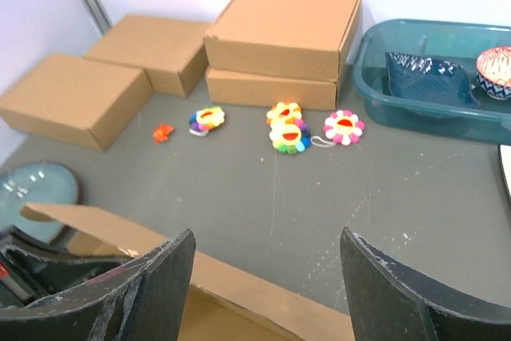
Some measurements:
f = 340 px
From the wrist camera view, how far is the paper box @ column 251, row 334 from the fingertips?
32.7 cm
